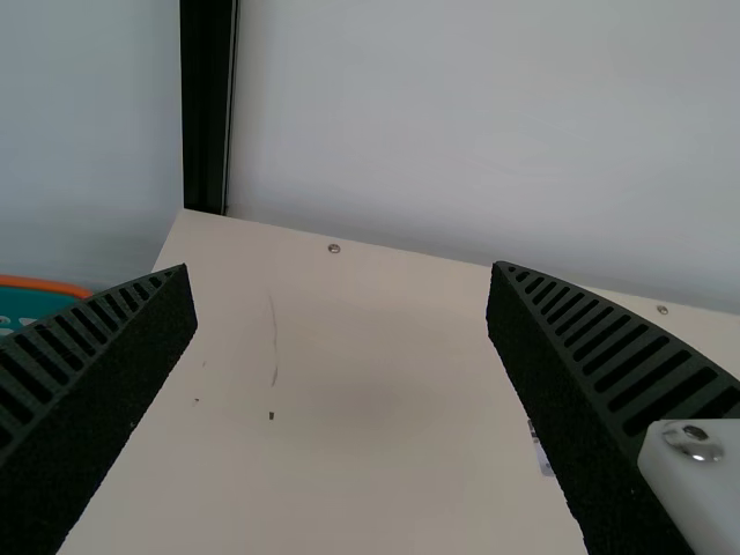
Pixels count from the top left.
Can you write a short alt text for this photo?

A gripper's dark, slotted fingers are held open over a pale, slightly marked surface beside a plain light wall.

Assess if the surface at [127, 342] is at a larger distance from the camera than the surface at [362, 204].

No.

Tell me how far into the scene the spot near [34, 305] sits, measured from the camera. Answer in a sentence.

The camera is 0.437 metres from the spot near [34, 305].

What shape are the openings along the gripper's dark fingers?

They are long, narrow slots with rounded ends.

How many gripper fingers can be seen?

Two gripper fingers can be seen.

